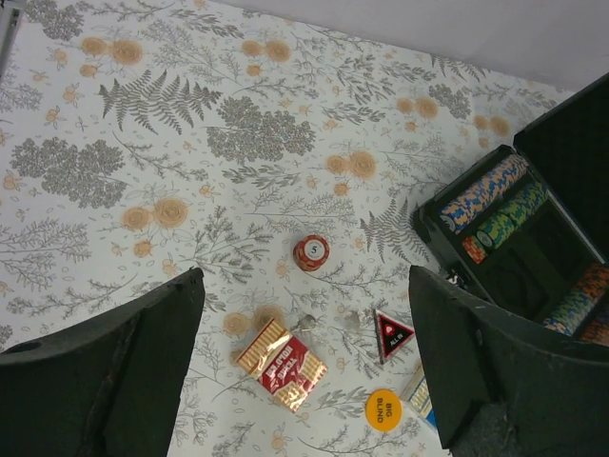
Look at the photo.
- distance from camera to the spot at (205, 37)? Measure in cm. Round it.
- 55 cm
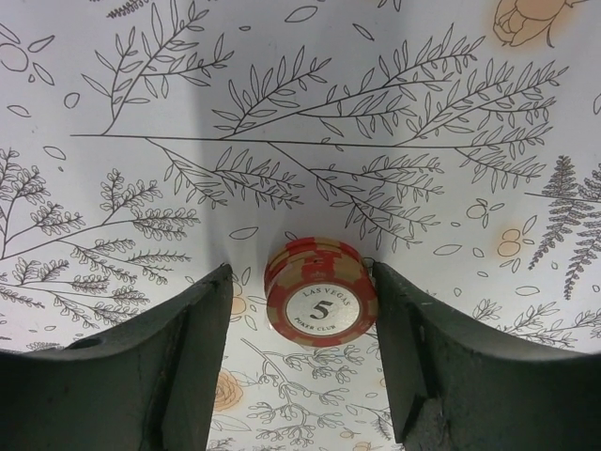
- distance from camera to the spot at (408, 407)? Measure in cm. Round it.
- 10 cm
